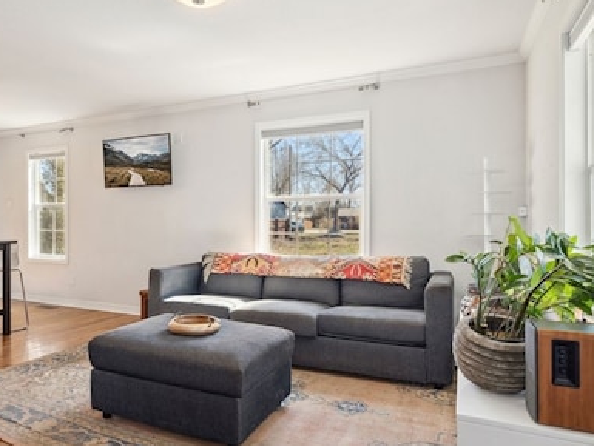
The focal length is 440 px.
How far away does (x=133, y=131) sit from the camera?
511cm

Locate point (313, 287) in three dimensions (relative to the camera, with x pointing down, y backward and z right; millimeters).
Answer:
(576, -3871, 128)

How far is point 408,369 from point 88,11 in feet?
10.3

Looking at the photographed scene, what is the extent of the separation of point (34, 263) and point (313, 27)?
499 cm

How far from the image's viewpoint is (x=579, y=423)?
3.74 ft

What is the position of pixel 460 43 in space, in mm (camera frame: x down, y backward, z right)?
(-1344, -3483, 1204)

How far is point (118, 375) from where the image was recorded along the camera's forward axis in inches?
86.9

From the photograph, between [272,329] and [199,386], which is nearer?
[199,386]

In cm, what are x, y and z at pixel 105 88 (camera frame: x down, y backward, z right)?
(-135, -422, -194)

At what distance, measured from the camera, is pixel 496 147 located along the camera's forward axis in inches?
150

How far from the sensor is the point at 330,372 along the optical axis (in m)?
3.29

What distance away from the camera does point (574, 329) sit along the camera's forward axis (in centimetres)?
120

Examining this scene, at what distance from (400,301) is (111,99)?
11.9 feet

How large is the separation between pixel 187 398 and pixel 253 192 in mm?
2710

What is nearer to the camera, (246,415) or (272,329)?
(246,415)

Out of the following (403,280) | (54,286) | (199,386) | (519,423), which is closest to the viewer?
(519,423)

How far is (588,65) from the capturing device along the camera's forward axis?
2.34m

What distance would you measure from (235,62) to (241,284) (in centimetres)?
198

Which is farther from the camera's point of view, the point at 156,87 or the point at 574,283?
the point at 156,87

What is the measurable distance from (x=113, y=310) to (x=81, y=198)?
1.53 m

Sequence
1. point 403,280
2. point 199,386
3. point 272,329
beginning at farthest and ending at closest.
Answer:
point 403,280 → point 272,329 → point 199,386

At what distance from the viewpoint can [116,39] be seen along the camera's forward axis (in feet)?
10.2

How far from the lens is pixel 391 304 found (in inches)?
143
